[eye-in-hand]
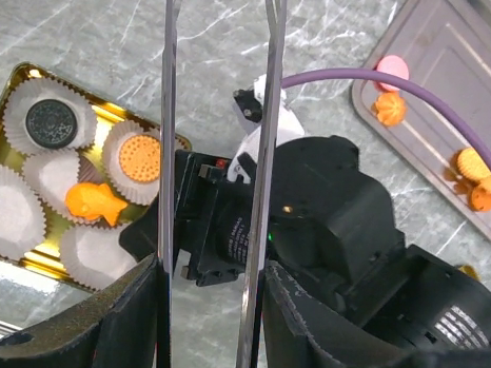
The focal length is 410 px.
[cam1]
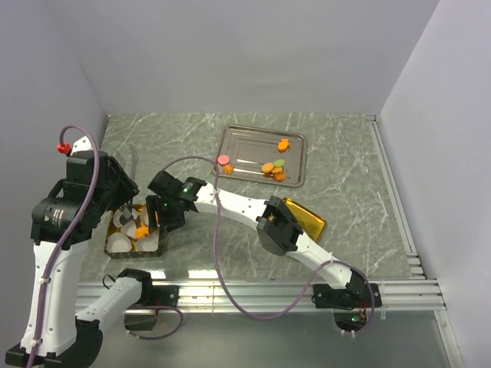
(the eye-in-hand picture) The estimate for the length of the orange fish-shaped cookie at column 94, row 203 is 5.8 centimeters.
